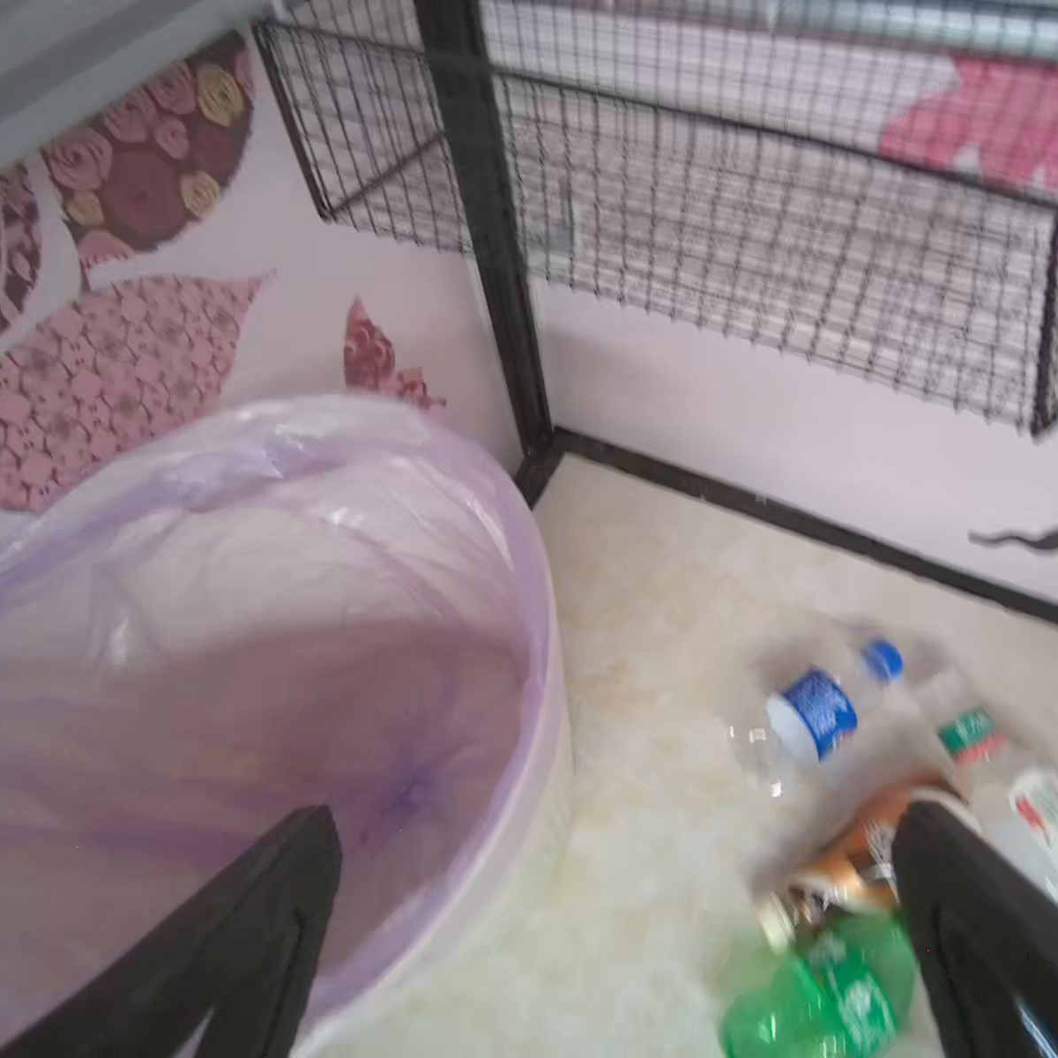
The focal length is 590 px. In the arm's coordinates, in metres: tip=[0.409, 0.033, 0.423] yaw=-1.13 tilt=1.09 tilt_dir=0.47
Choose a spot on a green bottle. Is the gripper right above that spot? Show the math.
Green bottle: pixel (832, 1004)
Spot straight below the gripper: (629, 932)
Error right in the image ≈ 0.122 m
Error up in the image ≈ -0.037 m
Image right, in the arm's axes = (cos(yaw), sin(yaw)) = (cos(-1.13), sin(-1.13)) = (0.427, -0.904)
Image up, in the arm's axes = (-sin(yaw), cos(yaw)) = (0.904, 0.427)
Move = error right * image right + error up * image up = 0.122 * (0.427, -0.904) + (-0.037) * (0.904, 0.427) = (0.019, -0.126) m
Target = tip + move = (0.409, 0.033) + (0.019, -0.126) = (0.428, -0.093) m
Distance to move = sqrt(0.019^2 + (-0.126)^2) = 0.127 m
Lined up (within 0.02 m)? 0.127 >= 0.02, so no
